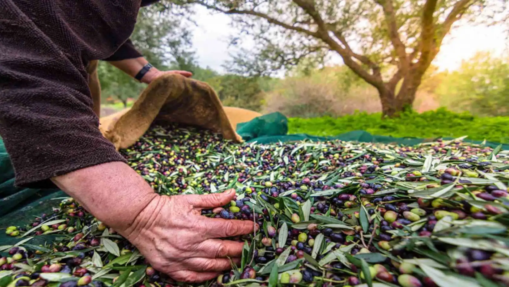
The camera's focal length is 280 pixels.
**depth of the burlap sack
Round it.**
~89 cm.

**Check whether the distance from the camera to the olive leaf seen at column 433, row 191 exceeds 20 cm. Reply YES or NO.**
YES.

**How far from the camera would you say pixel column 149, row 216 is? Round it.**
~38 cm.

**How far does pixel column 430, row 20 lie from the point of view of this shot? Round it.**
~113 cm.

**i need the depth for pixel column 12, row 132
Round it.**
~35 cm.

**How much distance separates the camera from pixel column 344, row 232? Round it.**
~39 cm.

